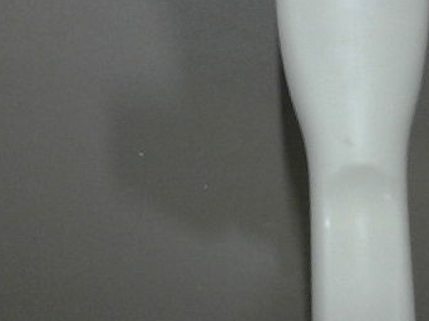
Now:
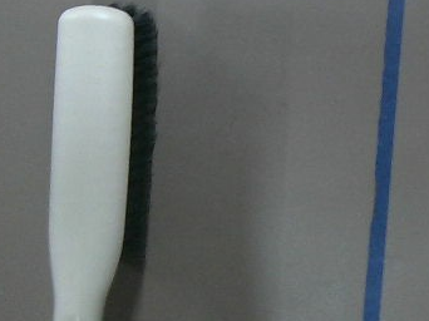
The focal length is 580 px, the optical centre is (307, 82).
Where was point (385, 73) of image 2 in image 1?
out of view
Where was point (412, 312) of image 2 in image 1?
out of view
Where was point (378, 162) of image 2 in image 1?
out of view
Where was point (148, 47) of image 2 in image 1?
out of view
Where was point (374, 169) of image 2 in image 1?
out of view
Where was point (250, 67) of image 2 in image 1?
out of view
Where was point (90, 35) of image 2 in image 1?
out of view
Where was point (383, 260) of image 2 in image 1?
out of view
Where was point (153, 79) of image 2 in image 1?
out of view
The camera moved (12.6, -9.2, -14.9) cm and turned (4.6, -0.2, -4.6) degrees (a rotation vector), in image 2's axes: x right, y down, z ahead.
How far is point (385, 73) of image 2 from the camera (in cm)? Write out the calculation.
Match in image 1: out of view, so can't triangulate
Depth ~ 34.9 cm
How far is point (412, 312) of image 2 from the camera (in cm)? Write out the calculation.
Match in image 1: out of view, so can't triangulate
Depth ~ 34.9 cm
